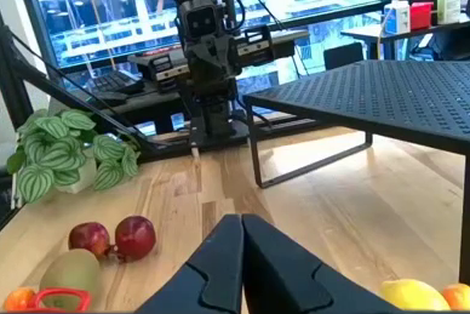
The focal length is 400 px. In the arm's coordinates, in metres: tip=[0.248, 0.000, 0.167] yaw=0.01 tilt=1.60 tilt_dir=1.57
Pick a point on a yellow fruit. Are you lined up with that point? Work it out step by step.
Yellow fruit: at (463, 300)
Spot straight below the gripper: below the image
Error right in the image ≈ 0.137 m
Error up in the image ≈ 0.132 m
Image right, in the arm's axes = (cos(yaw), sin(yaw)) = (cos(0.01), sin(0.01)) = (1.000, 0.010)
Image up, in the arm's axes = (-sin(yaw), cos(yaw)) = (-0.010, 1.000)
Move = error right × image right + error up × image up = 0.137 × (1.000, 0.010) + 0.132 × (-0.010, 1.000) = (0.136, 0.133) m
Target = tip + move = (0.248, 0.000) + (0.136, 0.133) = (0.384, 0.133) m
Length of the move = √(0.136² + 0.133²) = 0.190 m
Lined up (within 0.02 m)? 0.190 ≥ 0.02, so no
